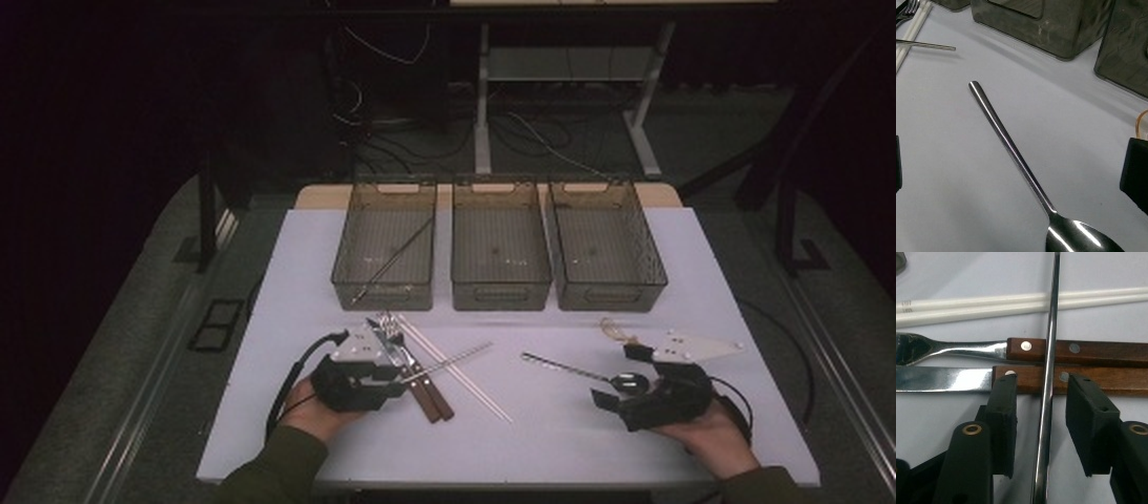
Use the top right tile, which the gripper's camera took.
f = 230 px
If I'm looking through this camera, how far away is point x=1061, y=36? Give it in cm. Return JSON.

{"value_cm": 21.2}

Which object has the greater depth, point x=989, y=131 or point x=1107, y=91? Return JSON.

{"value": "point x=1107, y=91"}

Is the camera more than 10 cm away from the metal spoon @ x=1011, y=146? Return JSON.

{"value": true}

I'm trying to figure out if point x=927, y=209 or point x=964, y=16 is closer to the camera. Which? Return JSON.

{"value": "point x=927, y=209"}

